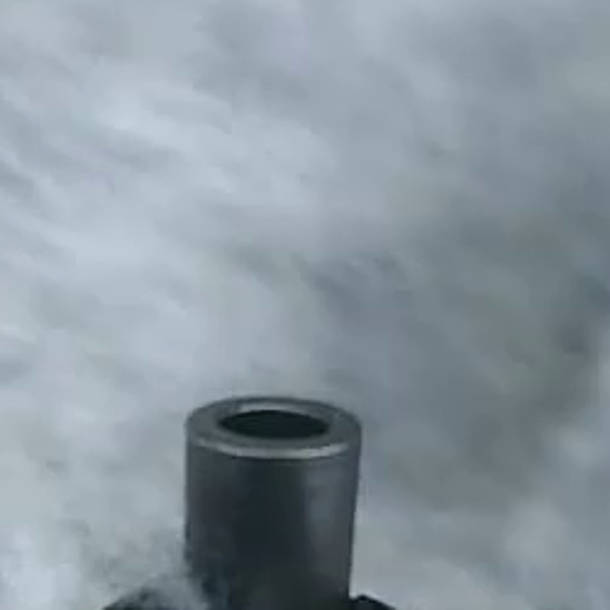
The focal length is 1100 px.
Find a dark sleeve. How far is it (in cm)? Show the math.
Location: (274, 523)
Opposite edges: (188, 570), (349, 574)
Size in the image = sqrt((349 - 188)^2 + (574 - 570)^2) = 161 px
Actual size ≈ 1.7 cm
Distance = focal length * actual size / size in the image = 1100 * 1.7 / 161 = 11.6 cm
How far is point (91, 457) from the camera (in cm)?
15.2
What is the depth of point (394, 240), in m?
0.14
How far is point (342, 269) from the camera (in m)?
0.14
